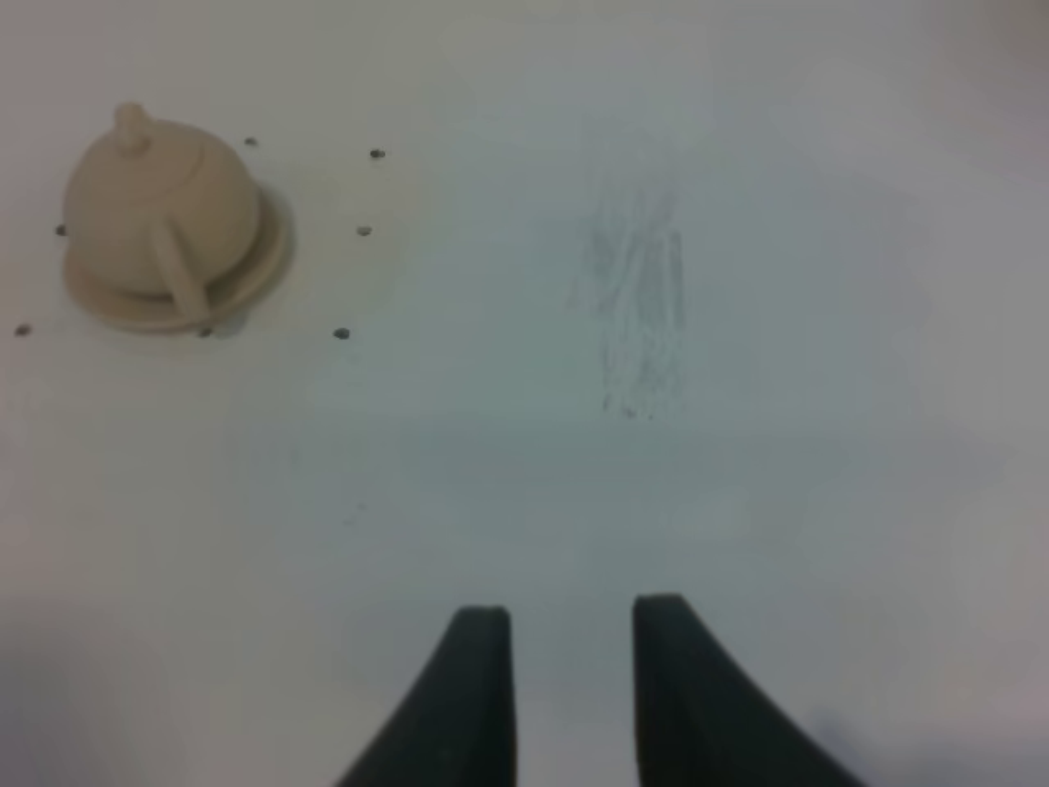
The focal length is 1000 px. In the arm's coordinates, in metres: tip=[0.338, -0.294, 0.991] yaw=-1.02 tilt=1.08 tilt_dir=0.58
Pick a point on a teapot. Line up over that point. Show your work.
Teapot: pixel (158, 210)
Where the gripper would land: below the picture
Error right in the picture ≈ -0.168 m
Error up in the picture ≈ 0.297 m
Picture right, in the arm's axes = (cos(yaw), sin(yaw)) = (cos(-1.02), sin(-1.02)) = (0.523, -0.852)
Picture up, in the arm's axes = (-sin(yaw), cos(yaw)) = (0.852, 0.523)
Move = error right × picture right + error up × picture up = -0.168 × (0.523, -0.852) + 0.297 × (0.852, 0.523) = (0.165, 0.298) m
New position = tip + move = (0.338, -0.294) + (0.165, 0.298) = (0.503, 0.004) m
Distance to move = √(0.165² + 0.298²) = 0.341 m
Lined up before the move (within 0.02 m)? 0.341 ≥ 0.02, so no
